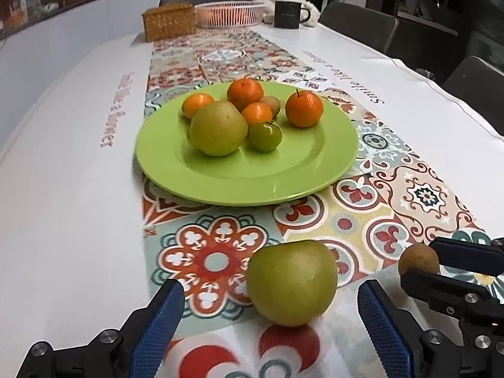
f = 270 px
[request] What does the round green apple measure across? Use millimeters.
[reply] 47 millimeters
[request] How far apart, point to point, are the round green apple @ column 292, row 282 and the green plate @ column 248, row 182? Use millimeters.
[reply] 105 millimeters
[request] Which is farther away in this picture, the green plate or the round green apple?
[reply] the green plate
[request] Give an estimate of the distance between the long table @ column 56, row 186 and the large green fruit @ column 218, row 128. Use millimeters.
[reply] 189 millimeters
